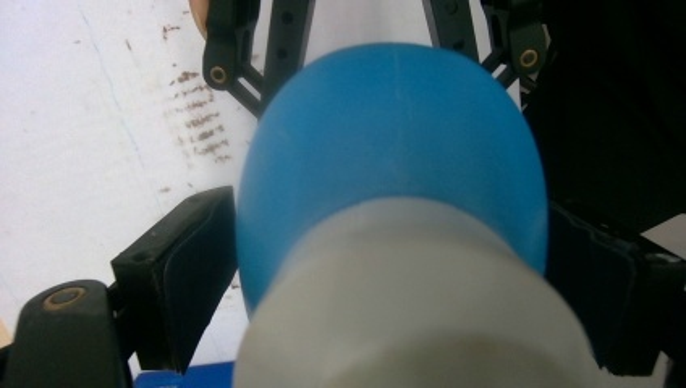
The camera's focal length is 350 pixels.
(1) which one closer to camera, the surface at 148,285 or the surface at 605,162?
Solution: surface at 148,285
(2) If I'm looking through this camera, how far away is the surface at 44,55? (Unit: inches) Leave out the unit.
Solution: 10
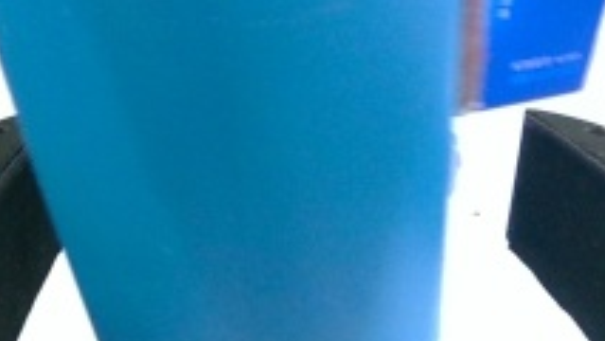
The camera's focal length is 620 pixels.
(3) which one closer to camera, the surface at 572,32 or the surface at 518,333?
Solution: surface at 518,333
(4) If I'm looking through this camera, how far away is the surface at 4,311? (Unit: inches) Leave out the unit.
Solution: 4
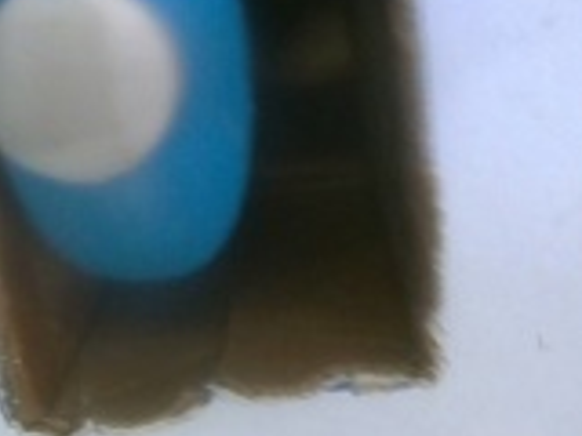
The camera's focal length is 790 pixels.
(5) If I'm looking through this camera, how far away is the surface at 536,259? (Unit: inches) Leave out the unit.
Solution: 13
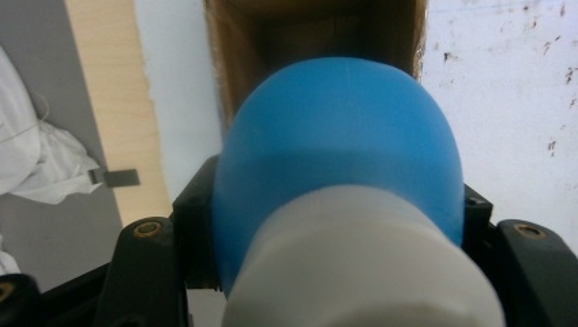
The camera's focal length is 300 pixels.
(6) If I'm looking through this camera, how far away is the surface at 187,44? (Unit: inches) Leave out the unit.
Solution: 12
